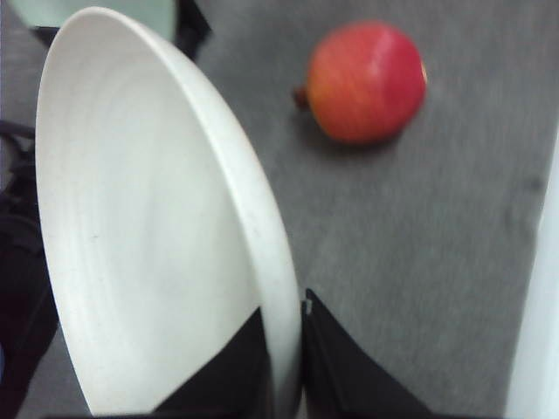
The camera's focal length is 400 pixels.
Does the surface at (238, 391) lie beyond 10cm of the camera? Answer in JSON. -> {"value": false}
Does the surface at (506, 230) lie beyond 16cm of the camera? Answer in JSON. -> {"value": true}
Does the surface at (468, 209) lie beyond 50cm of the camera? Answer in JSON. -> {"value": false}
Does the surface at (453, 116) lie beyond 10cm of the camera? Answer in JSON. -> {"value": true}
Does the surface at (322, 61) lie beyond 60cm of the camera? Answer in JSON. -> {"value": false}
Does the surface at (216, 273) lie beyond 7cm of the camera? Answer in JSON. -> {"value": true}
